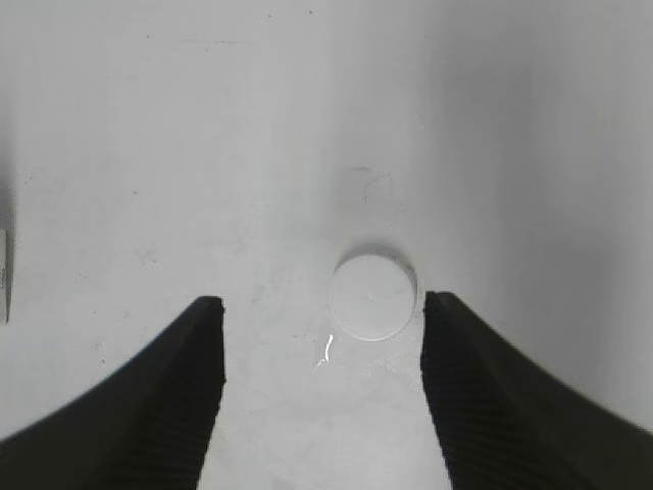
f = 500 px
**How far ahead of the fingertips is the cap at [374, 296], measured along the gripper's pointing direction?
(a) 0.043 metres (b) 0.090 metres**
b

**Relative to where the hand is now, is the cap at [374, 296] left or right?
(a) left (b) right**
b

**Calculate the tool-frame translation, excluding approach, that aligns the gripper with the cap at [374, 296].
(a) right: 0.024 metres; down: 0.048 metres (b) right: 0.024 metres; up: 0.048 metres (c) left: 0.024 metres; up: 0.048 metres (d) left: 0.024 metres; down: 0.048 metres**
a

